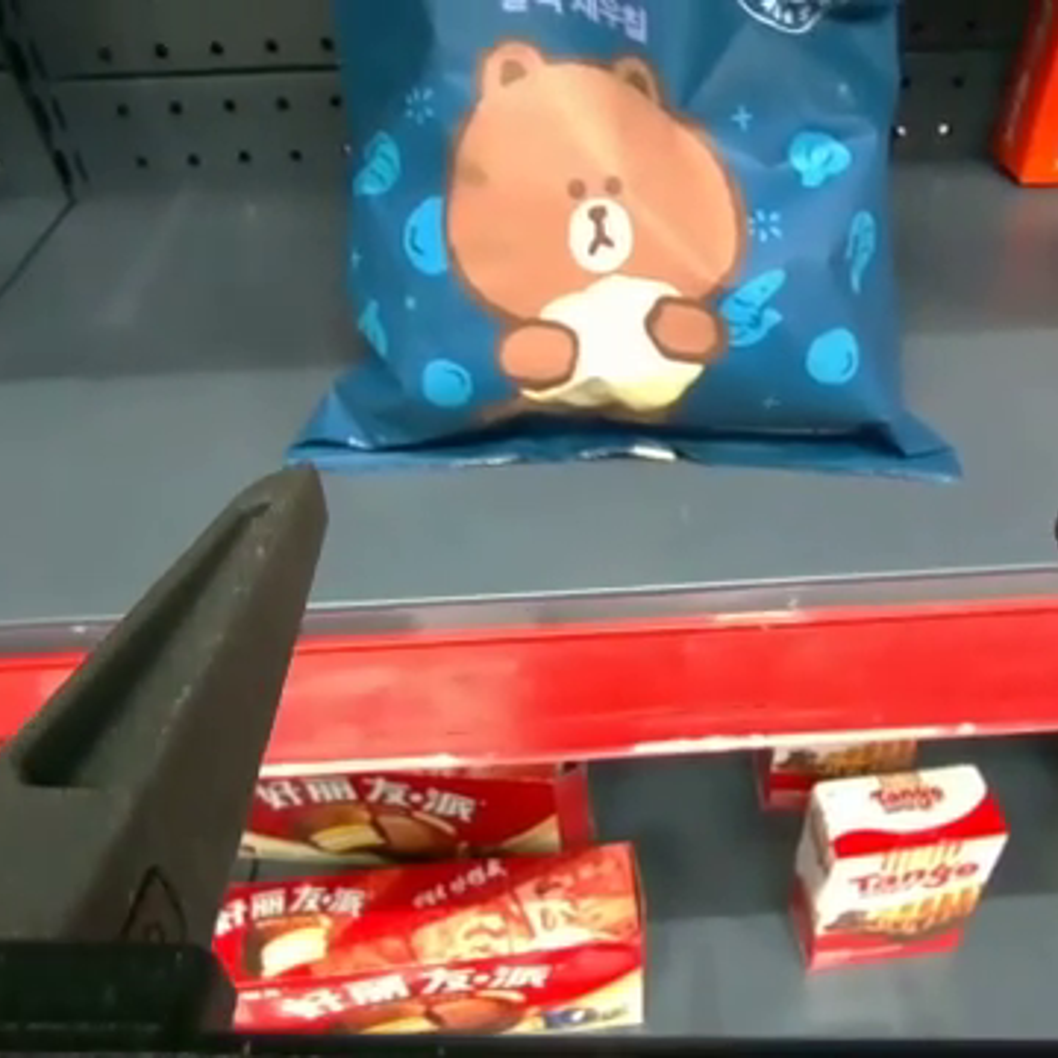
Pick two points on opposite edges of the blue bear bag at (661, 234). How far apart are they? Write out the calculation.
Real size ≈ 15.2 cm
Opposite edges: (352, 228), (890, 239)
Size in pixels = √((890 - 352)² + (239 - 228)²) = 538 px
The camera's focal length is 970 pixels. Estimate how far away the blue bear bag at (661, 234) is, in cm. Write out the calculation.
Depth = focal length × real size / size in pixels = 970 × 15.2 / 538 = 27.4 cm
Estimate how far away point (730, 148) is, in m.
0.260
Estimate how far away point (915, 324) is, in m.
0.358
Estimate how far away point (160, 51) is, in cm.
43.3
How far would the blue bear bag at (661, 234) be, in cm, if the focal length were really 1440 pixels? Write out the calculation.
Depth = focal length × real size / size in pixels = 1440 × 15.2 / 538 = 40.7 cm
